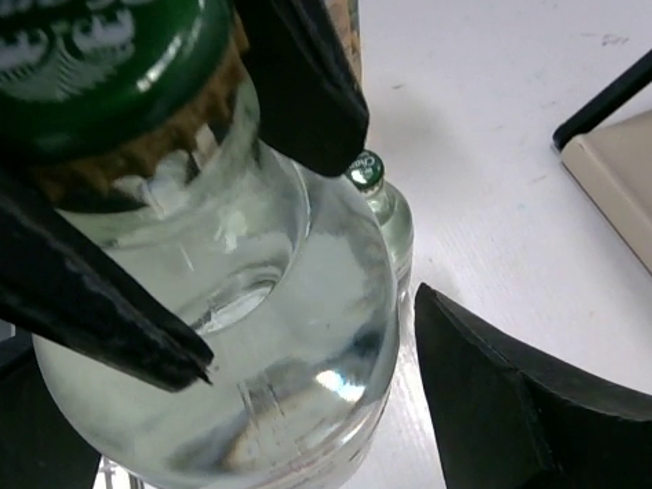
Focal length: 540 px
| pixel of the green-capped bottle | <240, 361> |
